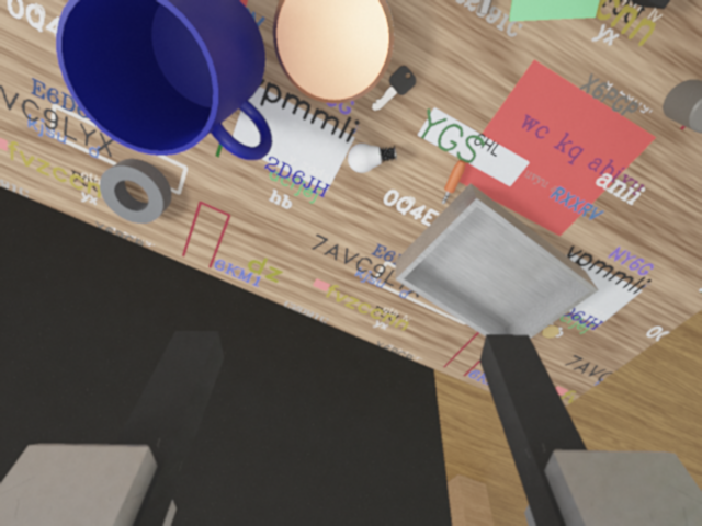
Farther one, point 389,23 or the key near 397,86?
Options: the key near 397,86 | point 389,23
Answer: the key near 397,86
Is the tray near 491,269 more in the foreground than the mug near 165,71?
Options: Yes | No
Answer: No
What's the camera's distance to point 304,354?
Options: 0.45 metres | 1.31 metres | 0.76 metres
Answer: 0.76 metres
